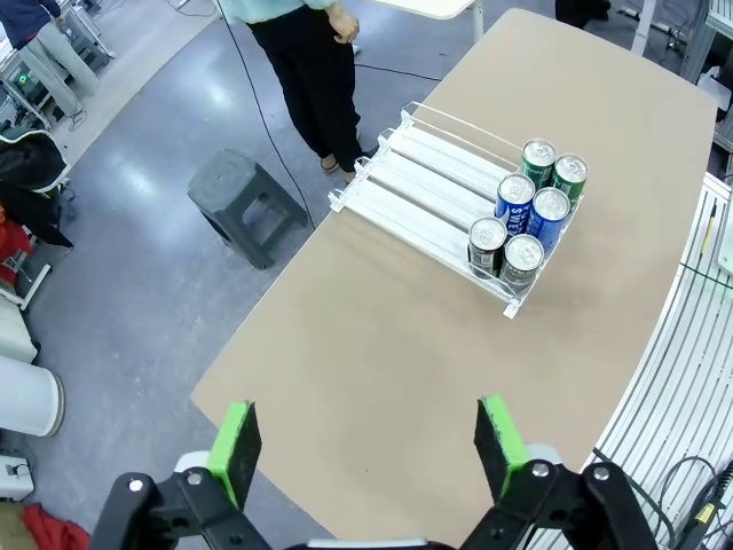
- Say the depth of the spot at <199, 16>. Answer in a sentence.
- From where the picture was taken, the spot at <199, 16> is about 2.92 m away.
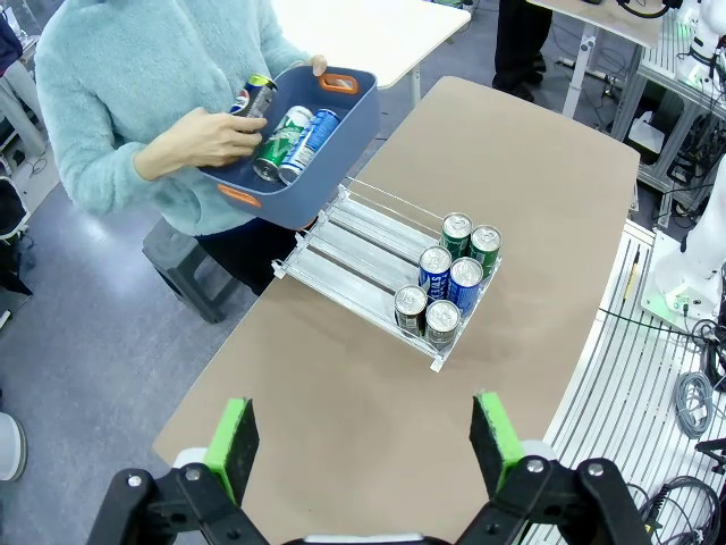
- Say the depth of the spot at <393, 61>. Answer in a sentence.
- From where the picture was taken, the spot at <393, 61> is about 1.14 m away.
